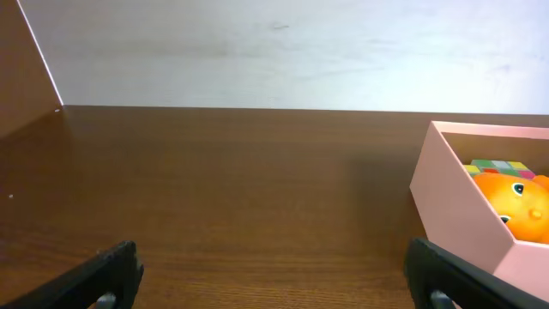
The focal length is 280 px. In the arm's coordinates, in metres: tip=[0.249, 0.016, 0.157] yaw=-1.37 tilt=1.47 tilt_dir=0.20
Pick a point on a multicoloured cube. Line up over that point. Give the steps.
Multicoloured cube: pixel (508, 167)
Spot straight below the gripper: below the picture
Error right in the picture ≈ 0.275 m
Error up in the picture ≈ 0.206 m
Picture right, in the arm's axes = (cos(yaw), sin(yaw)) = (cos(-1.37), sin(-1.37)) = (0.199, -0.980)
Picture up, in the arm's axes = (-sin(yaw), cos(yaw)) = (0.980, 0.199)
Move = error right × picture right + error up × picture up = 0.275 × (0.199, -0.980) + 0.206 × (0.980, 0.199) = (0.257, -0.229) m
New position = tip + move = (0.249, 0.016) + (0.257, -0.229) = (0.506, -0.213) m
Length of the move = √(0.257² + (-0.229)²) = 0.344 m
Lined up before moving (within 0.02 m)? 0.344 ≥ 0.02, so no
